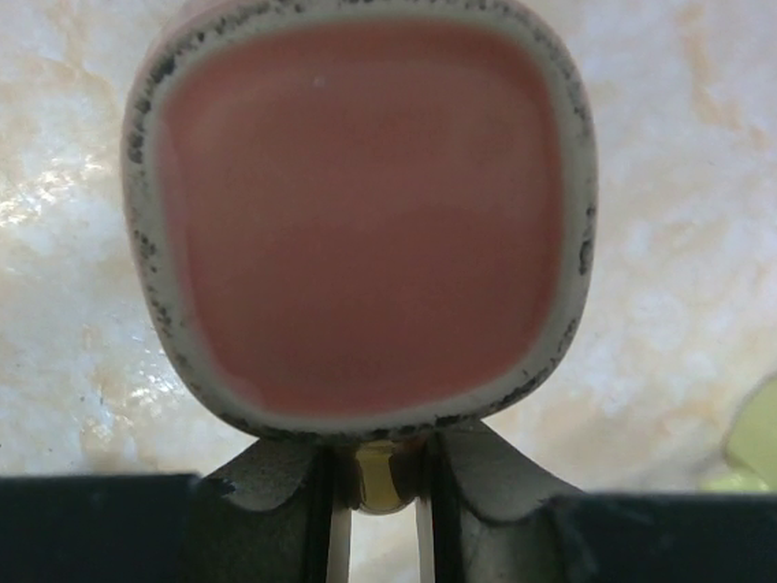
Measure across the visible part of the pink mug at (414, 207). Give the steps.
Real size ≈ 6.1 cm
Edges: (126, 207), (595, 207)
Size in the image = 595 − 126 = 469 px
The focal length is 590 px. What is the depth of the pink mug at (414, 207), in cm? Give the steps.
Distance from the camera = focal length × real size ÷ size in the image = 590 × 6.1 ÷ 469 = 7.7 cm
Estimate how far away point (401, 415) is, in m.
0.088
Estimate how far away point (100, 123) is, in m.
0.176
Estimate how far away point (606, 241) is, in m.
0.244
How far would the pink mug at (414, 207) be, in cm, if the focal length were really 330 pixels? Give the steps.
Distance from the camera = focal length × real size ÷ size in the image = 330 × 6.1 ÷ 469 = 4.3 cm
